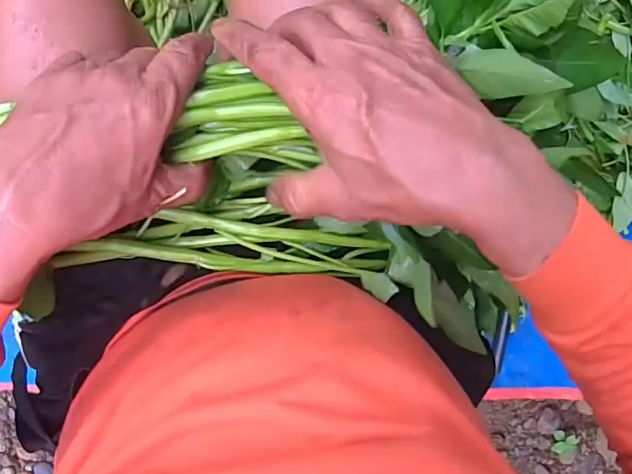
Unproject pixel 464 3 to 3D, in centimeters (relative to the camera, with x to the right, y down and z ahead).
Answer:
(9.3, -14.6, 30.4)

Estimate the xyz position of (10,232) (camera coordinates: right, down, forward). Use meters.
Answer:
(-0.145, -0.007, 0.231)

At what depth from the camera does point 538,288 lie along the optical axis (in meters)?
0.266

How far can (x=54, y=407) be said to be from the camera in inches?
14.45

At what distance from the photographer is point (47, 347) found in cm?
37.6

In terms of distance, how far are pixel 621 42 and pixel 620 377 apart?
0.519 metres

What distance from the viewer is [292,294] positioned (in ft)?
1.086

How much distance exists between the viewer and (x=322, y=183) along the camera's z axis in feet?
1.009

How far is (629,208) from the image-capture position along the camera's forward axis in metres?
0.750

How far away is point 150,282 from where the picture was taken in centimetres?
37.9

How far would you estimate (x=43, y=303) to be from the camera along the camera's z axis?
35.3 cm

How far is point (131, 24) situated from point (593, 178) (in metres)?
0.348

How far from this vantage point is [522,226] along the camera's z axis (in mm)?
255

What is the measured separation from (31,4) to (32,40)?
27mm

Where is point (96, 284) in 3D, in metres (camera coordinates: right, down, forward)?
(-0.159, 0.032, 0.371)
